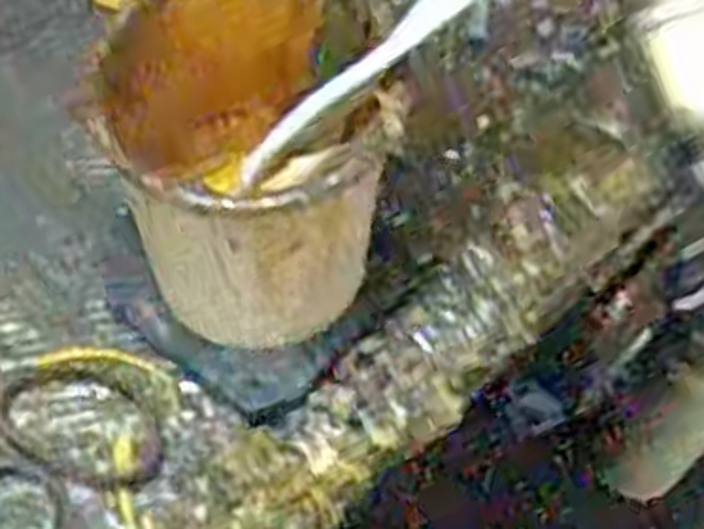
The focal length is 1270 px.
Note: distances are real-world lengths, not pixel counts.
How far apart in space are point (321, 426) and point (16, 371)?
0.362ft

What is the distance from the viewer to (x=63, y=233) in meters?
0.474

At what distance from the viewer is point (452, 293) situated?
47.2 centimetres

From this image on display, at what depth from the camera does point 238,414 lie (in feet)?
1.447

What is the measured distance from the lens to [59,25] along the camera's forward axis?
21.30 inches

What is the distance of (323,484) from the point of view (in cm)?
43.7

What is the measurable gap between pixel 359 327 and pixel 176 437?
0.254 feet

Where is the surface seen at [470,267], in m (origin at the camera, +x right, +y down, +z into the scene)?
(0.044, 0.001, 0.478)

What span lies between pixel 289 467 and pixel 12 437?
0.097 metres

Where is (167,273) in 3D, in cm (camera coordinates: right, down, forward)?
(-6.4, 0.3, 44.0)

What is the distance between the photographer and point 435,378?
460 mm

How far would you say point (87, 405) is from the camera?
442 mm

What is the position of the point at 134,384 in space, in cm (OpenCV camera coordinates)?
(-7.7, 4.2, 44.6)

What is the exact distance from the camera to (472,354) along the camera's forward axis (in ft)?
1.527

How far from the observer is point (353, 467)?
441 millimetres

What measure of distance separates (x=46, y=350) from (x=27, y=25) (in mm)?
156
